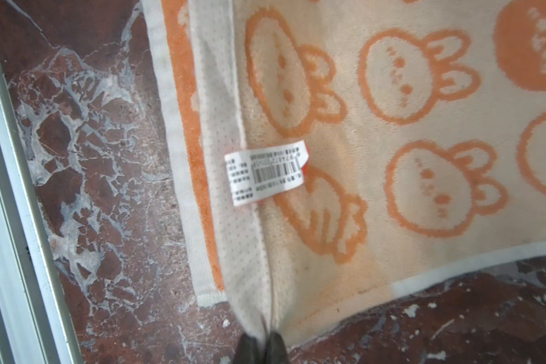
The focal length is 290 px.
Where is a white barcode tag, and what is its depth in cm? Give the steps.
Pixel: (257, 185)
Endpoints: (264, 148), (274, 194)
Apparent size = √((274 − 264)² + (194 − 148)²) = 47 px
Real size ≈ 1.7 cm
Distance from the camera = focal length × real size ÷ apparent size = 290 × 1.7 ÷ 47 = 10.5 cm
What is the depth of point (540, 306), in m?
0.16
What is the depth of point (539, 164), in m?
0.14
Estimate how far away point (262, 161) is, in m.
0.11
